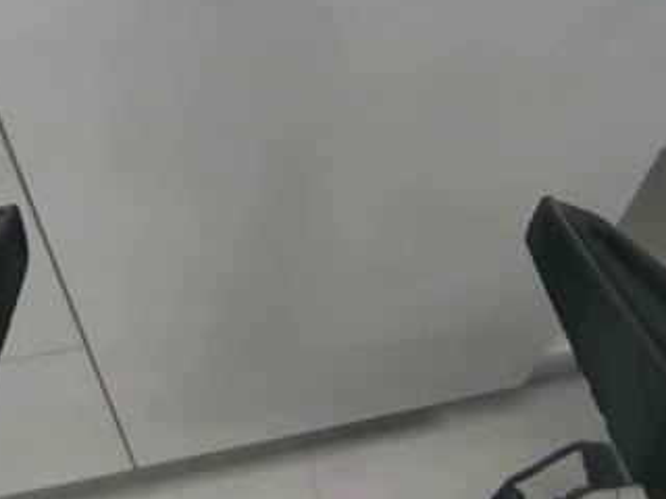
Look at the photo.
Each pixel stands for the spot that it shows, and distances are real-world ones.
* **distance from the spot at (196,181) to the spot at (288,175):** 0.051 m
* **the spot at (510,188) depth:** 0.444 m
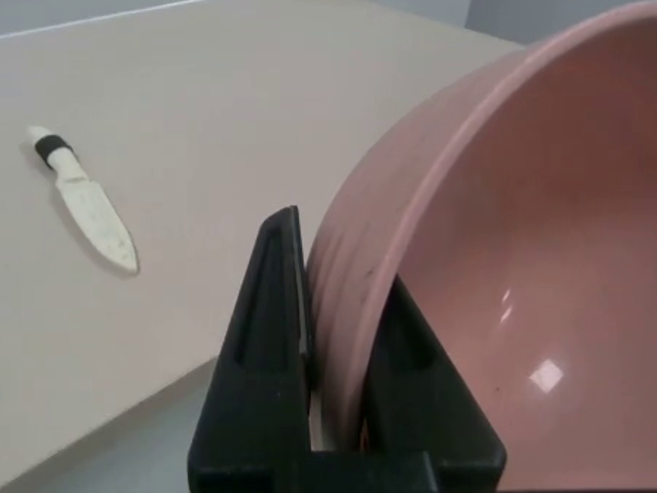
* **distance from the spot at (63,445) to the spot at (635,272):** 0.231 m
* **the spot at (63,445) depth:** 0.197 m
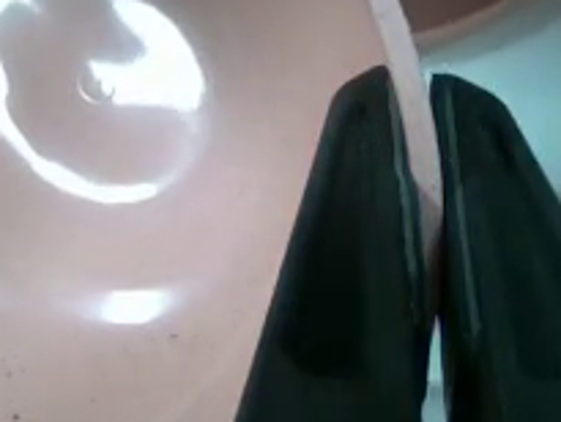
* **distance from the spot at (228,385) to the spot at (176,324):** 0.019 m
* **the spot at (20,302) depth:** 0.193 m
